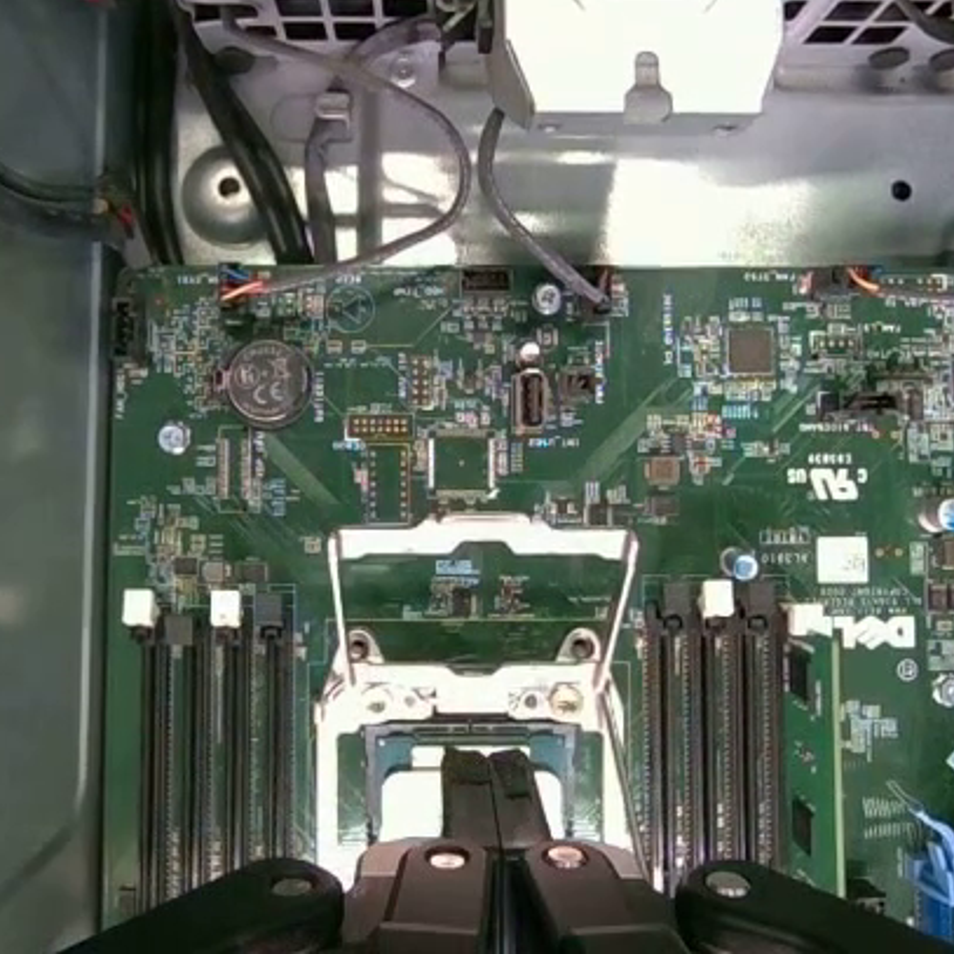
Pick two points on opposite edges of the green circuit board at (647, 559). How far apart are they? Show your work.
Physical size ≈ 13.8 cm
Endpoints: (644, 824), (651, 273)
Apparent size = √((651 − 644)² + (824 − 273)²) = 551 px
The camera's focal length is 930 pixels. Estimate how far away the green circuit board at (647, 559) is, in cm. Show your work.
Depth = focal length × physical size ÷ apparent size = 930 × 13.8 ÷ 551 = 23.3 cm
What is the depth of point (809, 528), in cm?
23.4
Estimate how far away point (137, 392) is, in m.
0.236
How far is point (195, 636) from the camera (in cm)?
21.5
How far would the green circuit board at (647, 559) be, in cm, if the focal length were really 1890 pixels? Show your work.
Depth = focal length × physical size ÷ apparent size = 1890 × 13.8 ÷ 551 = 47.3 cm
